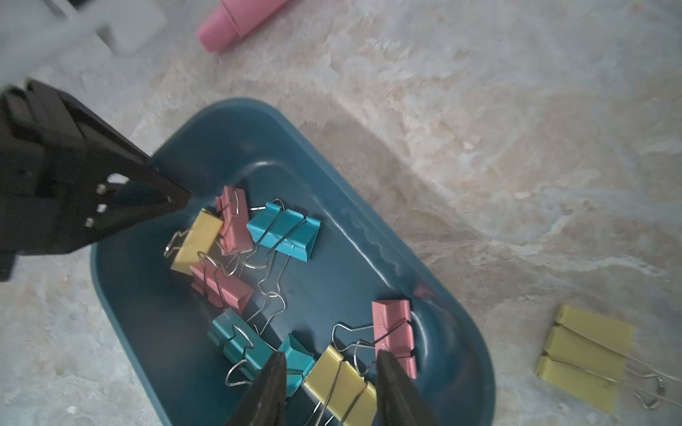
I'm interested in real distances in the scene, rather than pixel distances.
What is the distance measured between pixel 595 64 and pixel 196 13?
15.61 inches

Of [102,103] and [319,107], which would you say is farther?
[102,103]

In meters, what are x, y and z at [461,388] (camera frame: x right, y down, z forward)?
(0.074, 0.086, 0.135)

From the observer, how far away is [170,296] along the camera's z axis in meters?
0.199

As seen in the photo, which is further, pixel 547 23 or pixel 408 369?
pixel 547 23

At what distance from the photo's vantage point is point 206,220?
207 millimetres

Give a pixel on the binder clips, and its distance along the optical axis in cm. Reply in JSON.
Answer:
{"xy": [284, 229], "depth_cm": 19.1}

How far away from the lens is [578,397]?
0.476 feet

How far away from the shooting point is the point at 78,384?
0.739 feet

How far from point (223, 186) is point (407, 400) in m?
0.216

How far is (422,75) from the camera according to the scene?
0.218 meters

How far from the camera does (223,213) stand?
0.212 m

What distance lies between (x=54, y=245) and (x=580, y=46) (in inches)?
15.31

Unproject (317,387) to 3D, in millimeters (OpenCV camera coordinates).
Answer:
(-9, 106, 168)

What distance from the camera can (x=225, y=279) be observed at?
0.670 feet

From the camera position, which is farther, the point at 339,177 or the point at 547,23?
the point at 547,23

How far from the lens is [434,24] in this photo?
0.225m

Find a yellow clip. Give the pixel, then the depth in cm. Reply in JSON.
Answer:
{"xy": [339, 380], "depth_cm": 17.2}

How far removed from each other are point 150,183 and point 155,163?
0.082 ft
